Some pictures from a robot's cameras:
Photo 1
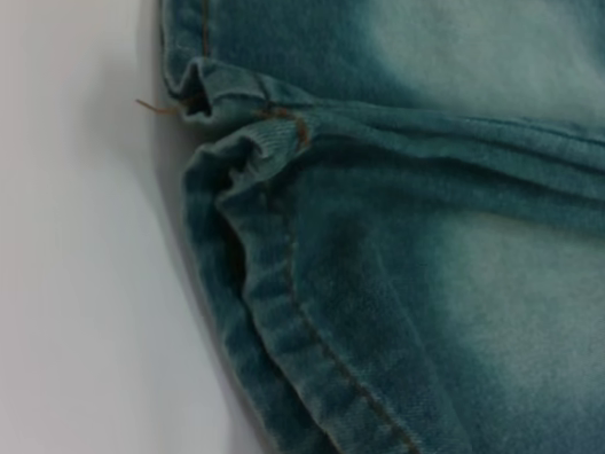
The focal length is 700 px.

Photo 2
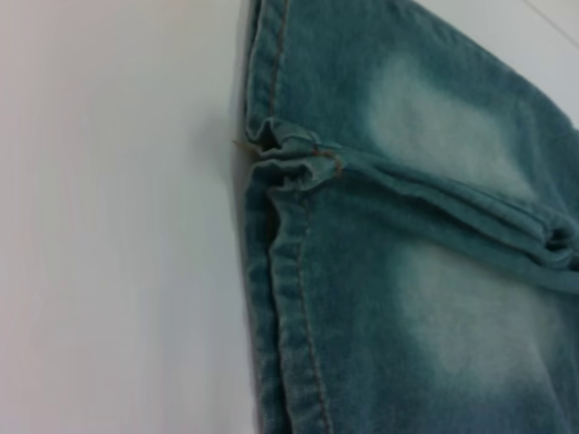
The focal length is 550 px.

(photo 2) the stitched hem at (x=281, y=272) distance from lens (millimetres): 231
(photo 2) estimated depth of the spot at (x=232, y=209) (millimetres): 228
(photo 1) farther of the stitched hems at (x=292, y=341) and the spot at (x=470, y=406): spot at (x=470, y=406)
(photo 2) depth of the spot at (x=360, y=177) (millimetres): 261
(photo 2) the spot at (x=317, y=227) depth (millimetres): 252
